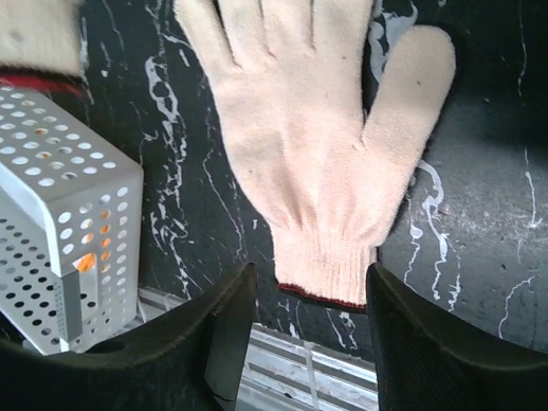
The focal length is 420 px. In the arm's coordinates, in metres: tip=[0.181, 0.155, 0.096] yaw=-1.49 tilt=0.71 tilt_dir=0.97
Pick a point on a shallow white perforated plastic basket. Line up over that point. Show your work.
Shallow white perforated plastic basket: at (59, 192)
Spot straight below the gripper: (396, 204)
Gap right in the image ≈ -0.208 m
Gap up in the image ≈ -0.019 m (as if seen from straight overhead; perspective puts the point's pixel above the landing spot)
Image right, in the arm's axes = (cos(yaw), sin(yaw)) = (cos(-1.49), sin(-1.49)) = (0.081, -0.997)
Image up, in the arm's axes = (-sin(yaw), cos(yaw)) = (0.997, 0.081)
Move = gap right × image right + gap up × image up = -0.208 × (0.081, -0.997) + (-0.019) × (0.997, 0.081) = (-0.036, 0.206) m
New position = tip + move = (0.181, 0.155) + (-0.036, 0.206) = (0.145, 0.361) m
Distance to move = √((-0.036)² + 0.206²) = 0.209 m
Lined up before moving (within 0.02 m)? 0.209 ≥ 0.02, so no
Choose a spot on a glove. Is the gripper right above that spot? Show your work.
Glove: at (325, 175)
Spot straight below the gripper: (396, 204)
Gap right in the image ≈ -0.043 m
Gap up in the image ≈ 0.007 m
Image right, in the arm's axes = (cos(yaw), sin(yaw)) = (cos(-1.49), sin(-1.49)) = (0.081, -0.997)
Image up, in the arm's axes = (-sin(yaw), cos(yaw)) = (0.997, 0.081)
Move = gap right × image right + gap up × image up = -0.043 × (0.081, -0.997) + 0.007 × (0.997, 0.081) = (0.003, 0.043) m
New position = tip + move = (0.181, 0.155) + (0.003, 0.043) = (0.184, 0.198) m
Distance to move = √(0.003² + 0.043²) = 0.043 m
Lined up (within 0.02 m)? 0.043 ≥ 0.02, so no
